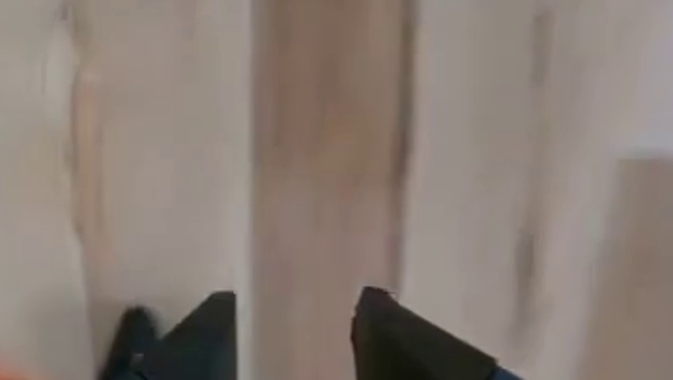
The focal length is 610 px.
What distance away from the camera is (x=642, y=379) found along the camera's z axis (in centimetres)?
19.2

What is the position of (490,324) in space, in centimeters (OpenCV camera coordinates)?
(4.4, 4.0, 18.6)

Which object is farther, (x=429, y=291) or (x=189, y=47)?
(x=429, y=291)

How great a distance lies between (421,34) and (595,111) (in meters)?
0.049

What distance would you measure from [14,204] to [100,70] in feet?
0.164

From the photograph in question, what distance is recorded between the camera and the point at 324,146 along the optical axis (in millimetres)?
169

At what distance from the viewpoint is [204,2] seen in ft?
0.516

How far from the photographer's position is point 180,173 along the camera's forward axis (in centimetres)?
17.0

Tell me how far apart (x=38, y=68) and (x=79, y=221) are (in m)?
0.046

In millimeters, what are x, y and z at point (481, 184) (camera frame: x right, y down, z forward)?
(38, -1, 173)

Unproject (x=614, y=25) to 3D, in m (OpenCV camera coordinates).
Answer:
(0.068, -0.041, 0.163)

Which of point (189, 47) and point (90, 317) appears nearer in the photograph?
point (189, 47)

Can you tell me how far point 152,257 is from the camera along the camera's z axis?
17.6 cm

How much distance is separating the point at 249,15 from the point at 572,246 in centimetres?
10.9

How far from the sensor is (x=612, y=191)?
6.90 inches

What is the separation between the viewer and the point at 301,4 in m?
0.158

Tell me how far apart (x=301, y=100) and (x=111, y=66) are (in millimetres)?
53

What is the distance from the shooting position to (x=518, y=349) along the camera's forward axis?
18.8 cm

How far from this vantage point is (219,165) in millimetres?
169
